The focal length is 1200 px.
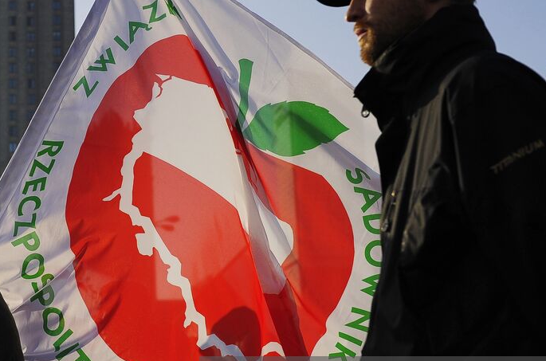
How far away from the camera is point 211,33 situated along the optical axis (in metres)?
5.83

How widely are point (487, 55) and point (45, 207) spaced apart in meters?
3.47

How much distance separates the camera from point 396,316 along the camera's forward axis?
234cm

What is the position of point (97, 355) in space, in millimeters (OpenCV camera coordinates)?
(-764, 763, 5213)

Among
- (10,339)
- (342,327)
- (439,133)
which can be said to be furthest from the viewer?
(342,327)

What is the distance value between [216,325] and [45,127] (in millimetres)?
1274

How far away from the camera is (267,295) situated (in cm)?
524

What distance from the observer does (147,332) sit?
17.3ft

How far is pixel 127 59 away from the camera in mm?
5818

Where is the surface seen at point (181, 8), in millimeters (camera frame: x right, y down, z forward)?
(-451, -850, 5891)

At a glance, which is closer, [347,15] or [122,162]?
[347,15]

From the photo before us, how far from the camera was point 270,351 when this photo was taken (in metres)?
5.14

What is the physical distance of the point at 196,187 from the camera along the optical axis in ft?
18.3

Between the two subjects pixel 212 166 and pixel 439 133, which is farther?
pixel 212 166

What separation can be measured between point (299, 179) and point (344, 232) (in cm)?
31

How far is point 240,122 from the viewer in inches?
221

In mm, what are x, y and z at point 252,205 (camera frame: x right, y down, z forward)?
(-94, 111, 5434)

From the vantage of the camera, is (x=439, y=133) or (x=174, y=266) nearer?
(x=439, y=133)

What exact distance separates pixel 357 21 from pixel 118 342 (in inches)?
114

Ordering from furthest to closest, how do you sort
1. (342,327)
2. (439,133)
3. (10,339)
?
1. (342,327)
2. (10,339)
3. (439,133)

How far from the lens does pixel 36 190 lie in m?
5.51

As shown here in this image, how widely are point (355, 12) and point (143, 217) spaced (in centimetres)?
296

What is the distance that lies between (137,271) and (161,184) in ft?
1.48
